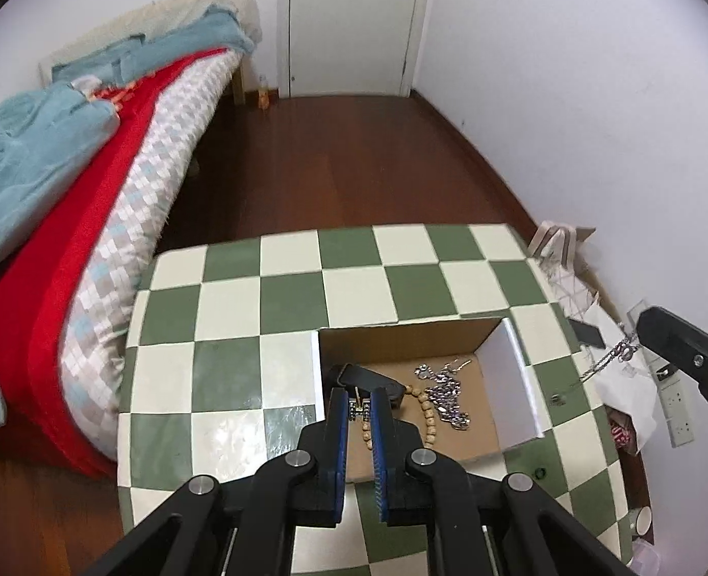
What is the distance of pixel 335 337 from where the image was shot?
0.261 metres

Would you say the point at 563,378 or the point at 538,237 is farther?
the point at 538,237

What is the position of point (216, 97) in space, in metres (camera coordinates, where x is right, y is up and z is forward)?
(-0.495, 0.700, 0.904)

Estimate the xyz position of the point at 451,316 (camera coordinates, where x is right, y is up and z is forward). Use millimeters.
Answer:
(115, -33, 355)

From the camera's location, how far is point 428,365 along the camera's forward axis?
313 millimetres

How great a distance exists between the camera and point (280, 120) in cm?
160.9

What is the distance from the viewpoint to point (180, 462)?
23.1 centimetres

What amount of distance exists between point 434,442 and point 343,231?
28.9 cm

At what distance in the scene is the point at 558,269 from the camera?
770mm

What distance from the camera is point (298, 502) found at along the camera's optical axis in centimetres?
5.9

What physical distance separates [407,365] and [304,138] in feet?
4.800

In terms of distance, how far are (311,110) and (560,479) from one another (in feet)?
6.729

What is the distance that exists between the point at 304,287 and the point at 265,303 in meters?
0.049

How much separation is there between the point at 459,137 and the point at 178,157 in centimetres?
146.8

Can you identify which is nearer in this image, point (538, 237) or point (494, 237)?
point (494, 237)

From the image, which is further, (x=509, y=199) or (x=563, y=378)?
(x=509, y=199)

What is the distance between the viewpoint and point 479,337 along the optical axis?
29.8 cm

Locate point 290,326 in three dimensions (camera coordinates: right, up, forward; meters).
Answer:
(-0.069, -0.040, 0.332)

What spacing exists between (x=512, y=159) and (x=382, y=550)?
4.621 feet

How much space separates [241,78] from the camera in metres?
1.621

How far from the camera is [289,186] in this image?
1201 millimetres

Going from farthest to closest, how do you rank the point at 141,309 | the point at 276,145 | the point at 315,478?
the point at 276,145 > the point at 141,309 > the point at 315,478

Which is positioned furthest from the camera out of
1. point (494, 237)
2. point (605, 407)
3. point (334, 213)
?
point (334, 213)
